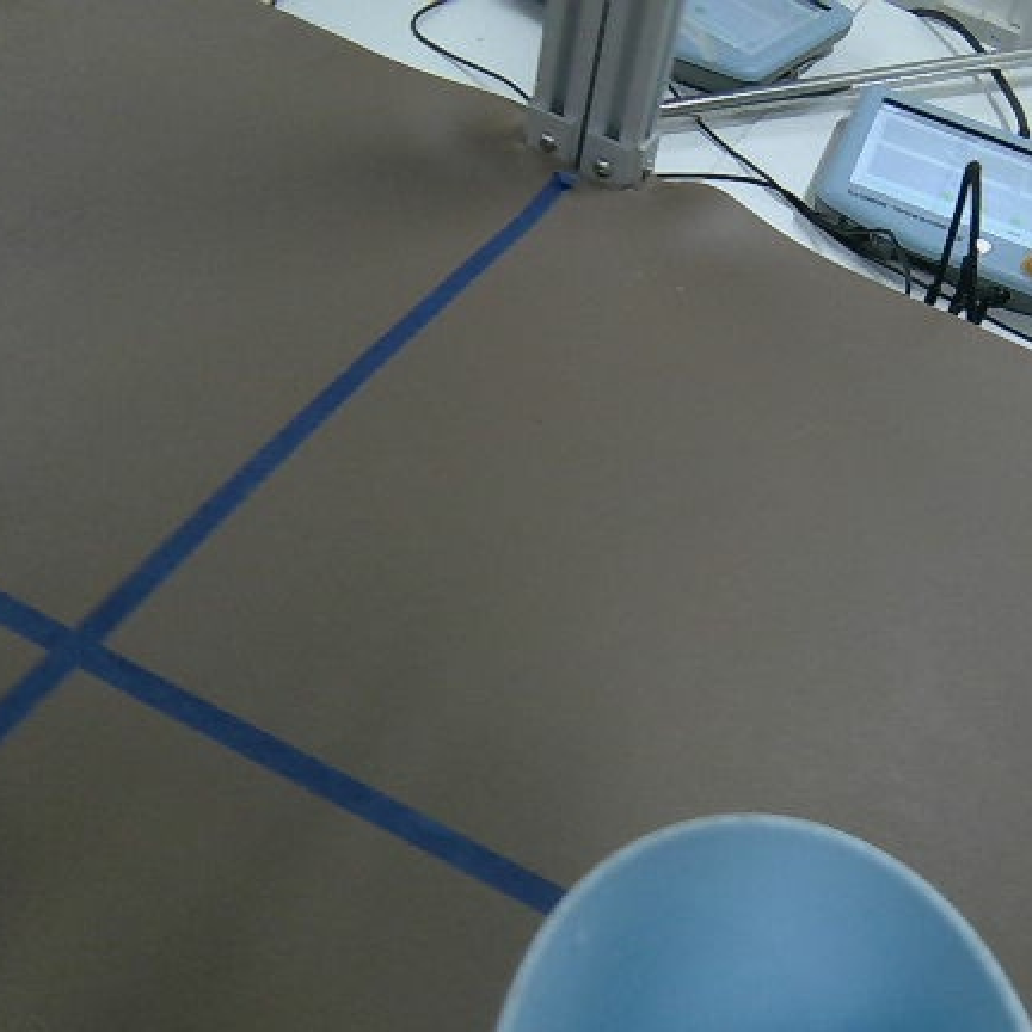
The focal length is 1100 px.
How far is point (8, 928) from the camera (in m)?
0.289
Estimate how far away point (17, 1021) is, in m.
0.276
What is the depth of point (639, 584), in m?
0.416
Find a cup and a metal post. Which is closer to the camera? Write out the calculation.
Cup: at (777, 983), depth ≈ 18.0 cm
Metal post: at (605, 96), depth ≈ 55.8 cm
Depths: 18.0 < 55.8
Answer: cup
